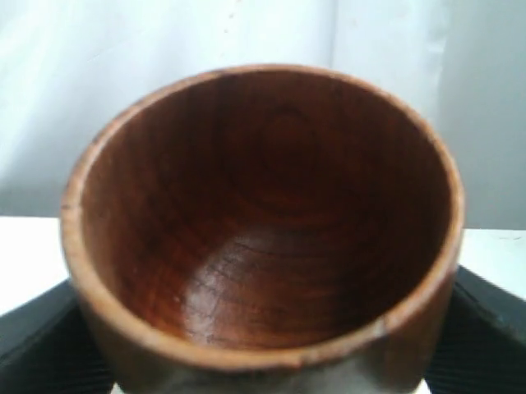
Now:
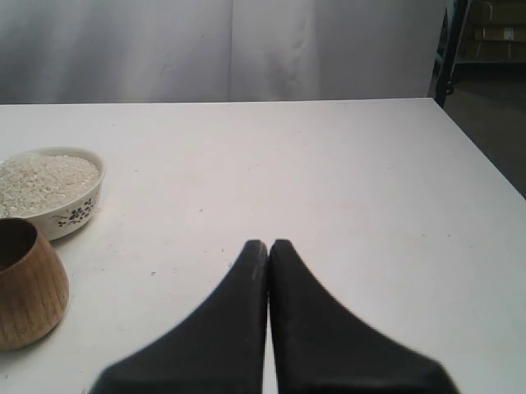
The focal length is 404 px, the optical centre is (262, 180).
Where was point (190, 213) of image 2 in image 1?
out of view
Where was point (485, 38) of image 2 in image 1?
out of view
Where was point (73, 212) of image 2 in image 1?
out of view
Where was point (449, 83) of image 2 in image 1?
out of view
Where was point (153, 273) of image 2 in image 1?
out of view
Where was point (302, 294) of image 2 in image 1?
on the gripper
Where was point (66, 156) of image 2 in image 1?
out of view
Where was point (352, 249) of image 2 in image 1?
out of view
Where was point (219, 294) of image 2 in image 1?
on the gripper
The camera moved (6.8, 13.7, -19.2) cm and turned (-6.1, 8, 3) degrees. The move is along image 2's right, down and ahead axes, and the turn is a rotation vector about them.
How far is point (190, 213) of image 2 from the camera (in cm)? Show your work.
Same point in image 1: out of view, so can't triangulate
Estimated depth ≈ 43.0 cm
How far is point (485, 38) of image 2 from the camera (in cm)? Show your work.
Same point in image 1: out of view, so can't triangulate
Estimated depth ≈ 253.1 cm
